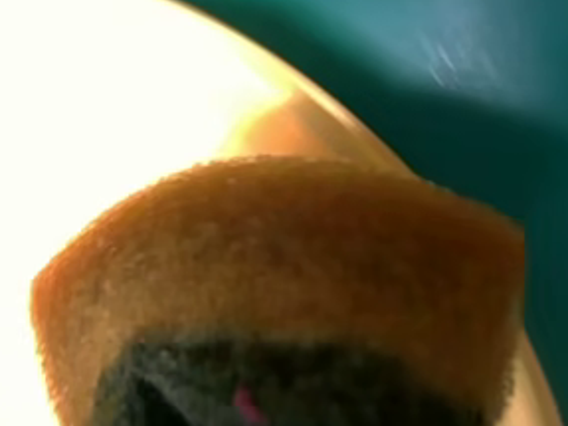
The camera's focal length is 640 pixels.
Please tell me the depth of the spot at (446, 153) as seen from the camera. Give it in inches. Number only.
4.3
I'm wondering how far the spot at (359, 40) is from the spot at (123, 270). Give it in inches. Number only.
2.2
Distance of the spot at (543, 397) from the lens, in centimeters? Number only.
11.5
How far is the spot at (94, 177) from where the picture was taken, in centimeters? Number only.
13.3
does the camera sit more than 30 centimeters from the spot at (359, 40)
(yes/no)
no
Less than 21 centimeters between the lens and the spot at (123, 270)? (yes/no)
yes
